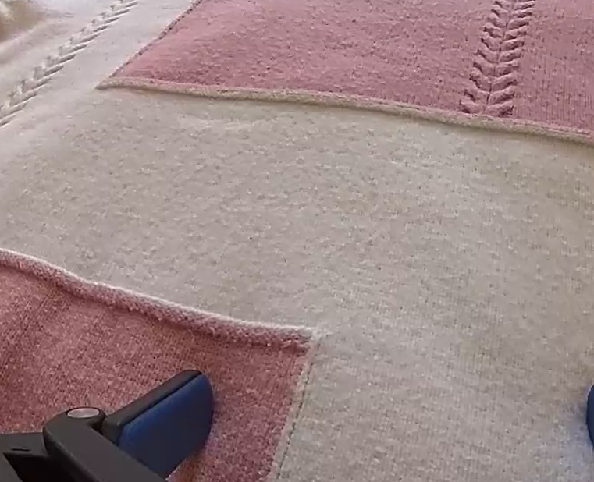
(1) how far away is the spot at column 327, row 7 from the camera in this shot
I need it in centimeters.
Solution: 28.5
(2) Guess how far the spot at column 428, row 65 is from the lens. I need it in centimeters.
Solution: 23.9
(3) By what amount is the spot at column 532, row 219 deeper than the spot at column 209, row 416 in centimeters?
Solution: 3.6
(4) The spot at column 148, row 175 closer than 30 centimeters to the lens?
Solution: yes
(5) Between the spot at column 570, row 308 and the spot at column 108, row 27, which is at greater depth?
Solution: spot at column 108, row 27
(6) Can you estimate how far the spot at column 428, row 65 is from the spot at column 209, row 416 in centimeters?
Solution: 17.3
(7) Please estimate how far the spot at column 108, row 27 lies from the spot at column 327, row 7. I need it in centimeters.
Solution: 13.0
